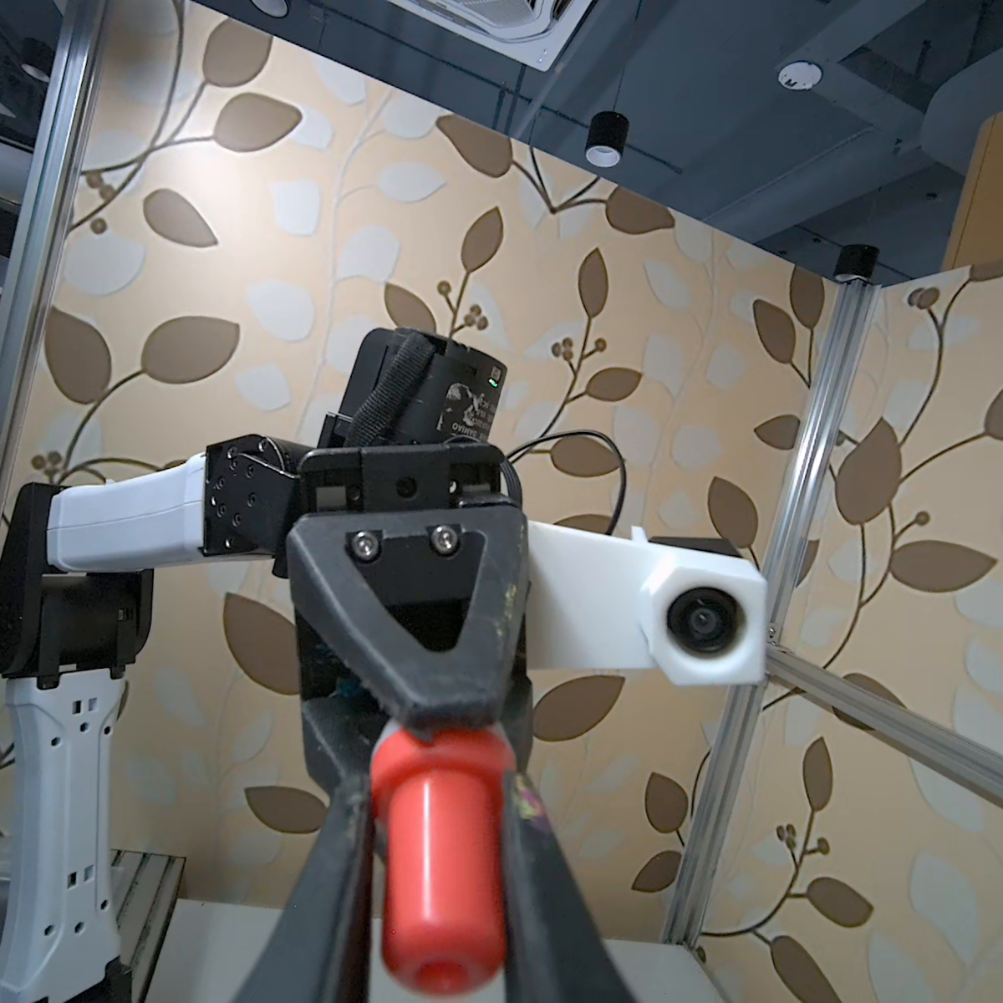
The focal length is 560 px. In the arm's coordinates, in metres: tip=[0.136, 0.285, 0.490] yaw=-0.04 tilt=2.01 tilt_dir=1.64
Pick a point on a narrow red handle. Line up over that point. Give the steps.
Narrow red handle: pixel (438, 858)
Where the gripper would land: (440, 811)
Gap right in the picture ≈ -0.001 m
Gap up in the picture ≈ -0.014 m
Picture right, in the arm's axes = (cos(yaw), sin(yaw)) = (cos(-0.04), sin(-0.04)) = (0.999, -0.040)
Picture up, in the arm's axes = (-sin(yaw), cos(yaw)) = (0.040, 0.999)
Move = gap right × picture right + gap up × picture up = -0.001 × (0.999, -0.040) + (-0.014) × (0.040, 0.999) = (-0.002, -0.014) m
Target = tip + move = (0.136, 0.285) + (-0.002, -0.014) = (0.134, 0.271) m
Distance to move = √((-0.002)² + (-0.014)²) = 0.014 m
Lined up before moving (within 0.02 m)? 0.014 < 0.02, so yes
